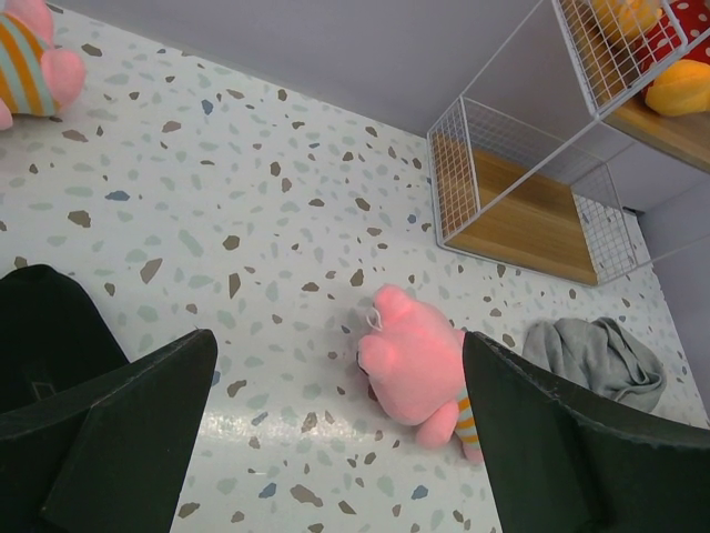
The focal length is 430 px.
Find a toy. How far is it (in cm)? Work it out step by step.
Pixel: (411, 358)
Edge pixels: (403, 290), (426, 447)
Apparent span = √((426 − 403)² + (447 − 290)²) = 159 px
Actual span ≈ 14.9 cm
Depth = focal length × actual span / apparent span = 430 × 14.9 / 159 = 40.3 cm
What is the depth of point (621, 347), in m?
0.550
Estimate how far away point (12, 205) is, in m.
0.354
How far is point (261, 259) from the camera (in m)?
0.438
